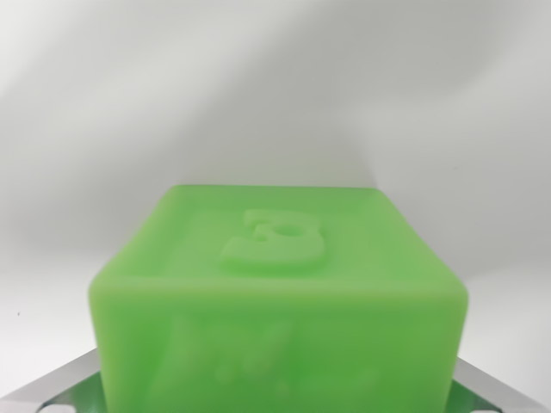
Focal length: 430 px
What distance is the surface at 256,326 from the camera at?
Looks like 2.6 inches.
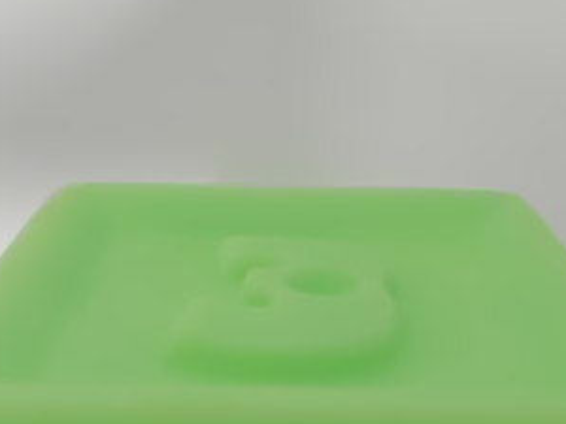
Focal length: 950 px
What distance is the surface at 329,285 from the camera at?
Looks like 3.6 inches.
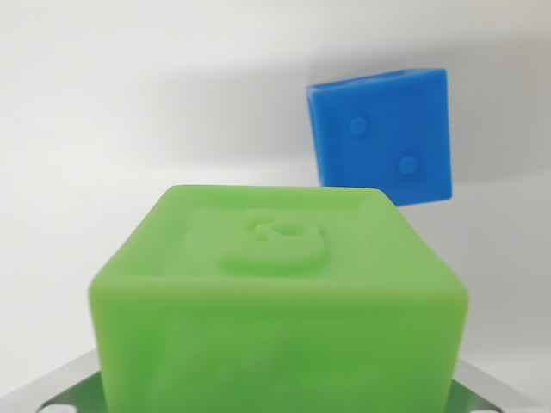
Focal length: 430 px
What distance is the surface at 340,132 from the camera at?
Looks like 7.2 inches.
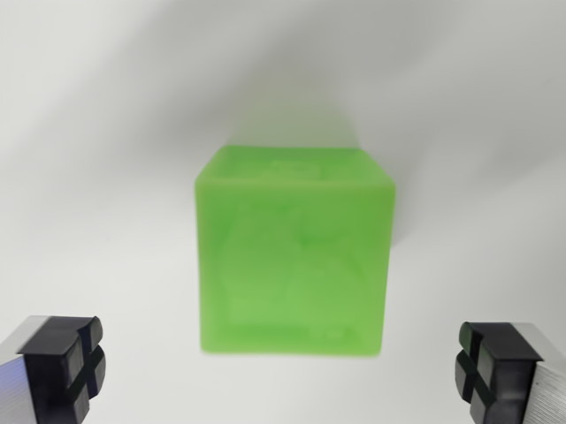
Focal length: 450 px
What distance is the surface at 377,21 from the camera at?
Looks like 6.2 inches.
